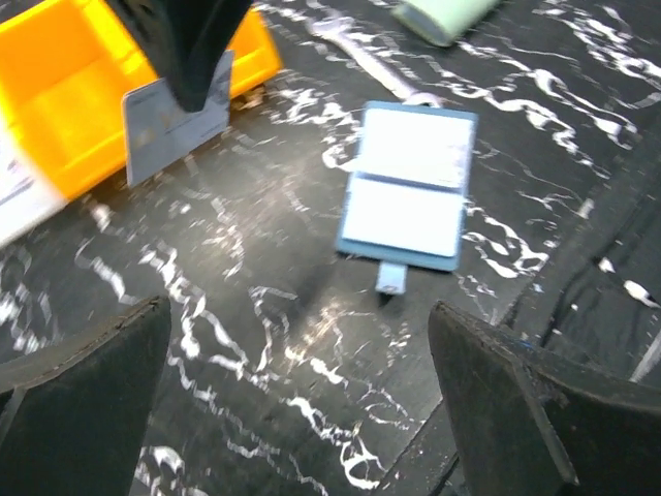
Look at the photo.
Range to the point at (49,131) in cm? Answer: 45.1 cm
Which has the lower depth value, the point at (379,41) or the point at (418,382)? Answer: the point at (418,382)
How far away does the point at (494,270) sit from the point where this was shot in cm? Answer: 38.6 cm
Is the point at (477,81) less than 31 cm out from the lens? Answer: no
Quick one: depth of the point at (187,208) in cm? Answer: 42.0 cm
Estimate the distance from the camera to the point at (262,136). Answer in cm. Answer: 44.3 cm
